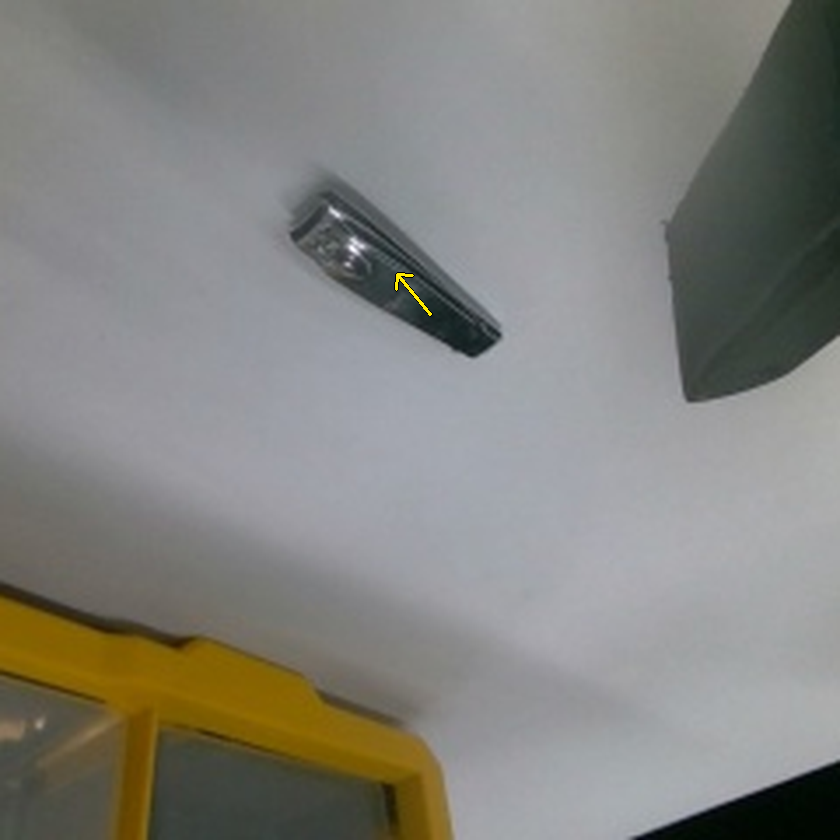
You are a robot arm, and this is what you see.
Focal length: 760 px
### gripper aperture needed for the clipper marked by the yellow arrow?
1.2 centimetres

